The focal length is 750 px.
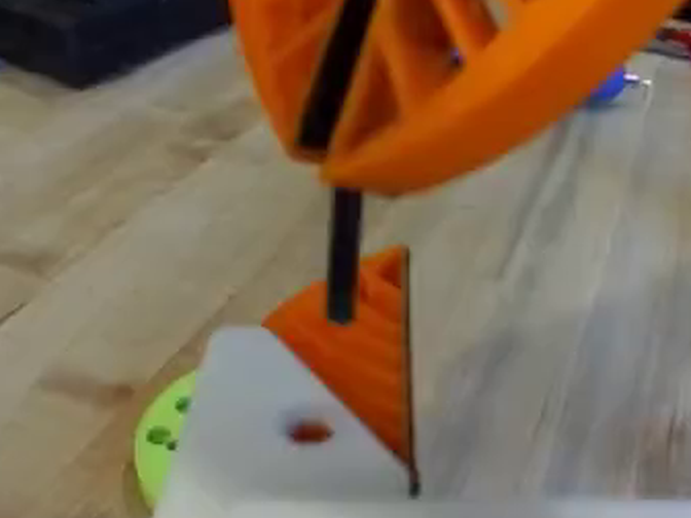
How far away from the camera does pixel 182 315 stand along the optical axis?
1.353ft

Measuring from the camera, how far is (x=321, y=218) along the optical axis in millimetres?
491

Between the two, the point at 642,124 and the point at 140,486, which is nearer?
the point at 140,486

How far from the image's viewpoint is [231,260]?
452 mm

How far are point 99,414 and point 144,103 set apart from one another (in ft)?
1.031

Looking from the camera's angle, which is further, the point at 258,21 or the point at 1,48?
the point at 1,48

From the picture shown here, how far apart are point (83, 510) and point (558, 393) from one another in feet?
0.745

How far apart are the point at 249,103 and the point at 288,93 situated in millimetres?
521

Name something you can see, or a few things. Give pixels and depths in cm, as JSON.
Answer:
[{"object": "black shelf", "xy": [60, 11], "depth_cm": 58.6}]

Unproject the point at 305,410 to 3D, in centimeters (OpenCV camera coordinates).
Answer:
(-0.8, 3.3, 16.6)

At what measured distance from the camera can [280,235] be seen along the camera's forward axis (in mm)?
475

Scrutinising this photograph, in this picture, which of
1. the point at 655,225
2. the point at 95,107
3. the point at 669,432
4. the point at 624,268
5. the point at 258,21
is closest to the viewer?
the point at 258,21

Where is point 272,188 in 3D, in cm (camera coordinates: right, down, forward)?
(-4.9, -4.9, 51.7)

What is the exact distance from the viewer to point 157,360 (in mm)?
386

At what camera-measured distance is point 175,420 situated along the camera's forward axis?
0.332 meters

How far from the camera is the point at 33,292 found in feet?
1.384

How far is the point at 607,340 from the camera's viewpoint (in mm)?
414

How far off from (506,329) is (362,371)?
25.8cm
